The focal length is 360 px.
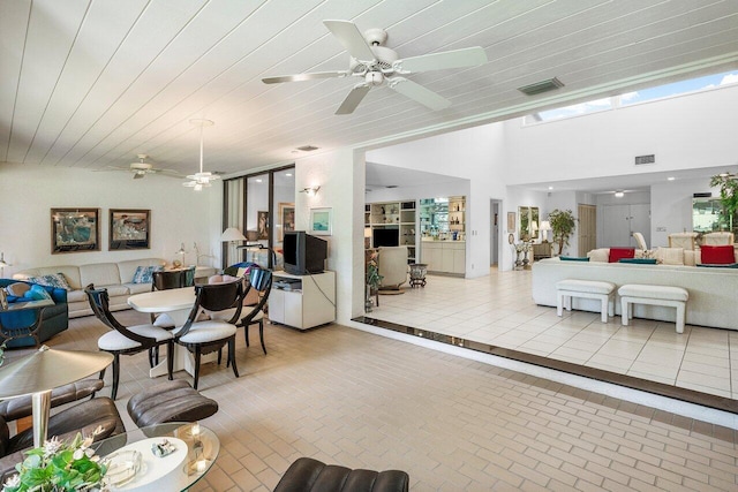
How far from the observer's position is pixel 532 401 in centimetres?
301

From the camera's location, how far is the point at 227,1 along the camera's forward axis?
1887 millimetres

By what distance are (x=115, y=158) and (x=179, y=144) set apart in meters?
1.78

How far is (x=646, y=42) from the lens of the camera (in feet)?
7.60

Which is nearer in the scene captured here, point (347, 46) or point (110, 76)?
point (347, 46)

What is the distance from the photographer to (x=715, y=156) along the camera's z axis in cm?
748

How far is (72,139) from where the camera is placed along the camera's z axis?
4734 mm

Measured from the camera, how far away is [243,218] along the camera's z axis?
25.6ft

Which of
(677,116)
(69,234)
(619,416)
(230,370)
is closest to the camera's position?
(619,416)

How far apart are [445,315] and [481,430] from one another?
319 centimetres

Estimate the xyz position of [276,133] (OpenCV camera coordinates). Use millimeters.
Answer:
(-1144, -1393, 4449)

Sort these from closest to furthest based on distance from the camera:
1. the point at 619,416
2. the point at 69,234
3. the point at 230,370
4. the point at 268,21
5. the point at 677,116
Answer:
the point at 268,21, the point at 619,416, the point at 230,370, the point at 69,234, the point at 677,116

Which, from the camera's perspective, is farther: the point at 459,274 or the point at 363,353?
the point at 459,274

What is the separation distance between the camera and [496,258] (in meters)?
12.6

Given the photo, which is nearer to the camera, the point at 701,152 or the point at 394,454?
the point at 394,454

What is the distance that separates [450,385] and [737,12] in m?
3.17

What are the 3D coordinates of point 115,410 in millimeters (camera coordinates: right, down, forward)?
(-1512, 985, 2156)

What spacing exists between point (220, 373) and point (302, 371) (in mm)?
833

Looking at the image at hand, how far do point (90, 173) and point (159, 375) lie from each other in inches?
210

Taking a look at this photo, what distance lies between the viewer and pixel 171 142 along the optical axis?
492cm

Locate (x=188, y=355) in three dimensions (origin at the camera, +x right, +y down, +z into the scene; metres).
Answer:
(-1.86, 1.13, 3.71)

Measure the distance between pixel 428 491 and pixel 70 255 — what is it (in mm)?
7598

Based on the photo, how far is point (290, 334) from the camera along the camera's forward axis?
4996mm
